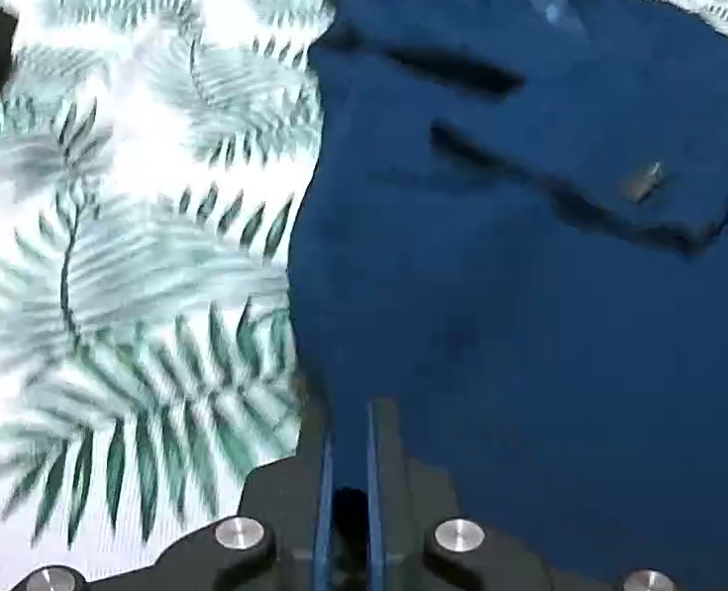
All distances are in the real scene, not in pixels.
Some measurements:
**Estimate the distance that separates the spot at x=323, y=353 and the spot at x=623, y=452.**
approx. 8.5 cm

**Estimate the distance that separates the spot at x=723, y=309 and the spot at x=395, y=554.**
approx. 17.9 cm

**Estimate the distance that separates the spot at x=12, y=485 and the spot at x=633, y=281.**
approx. 20.5 cm

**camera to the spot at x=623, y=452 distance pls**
approx. 14.9 cm

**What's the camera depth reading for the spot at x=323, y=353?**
approx. 15.9 cm

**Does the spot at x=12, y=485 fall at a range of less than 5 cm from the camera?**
no

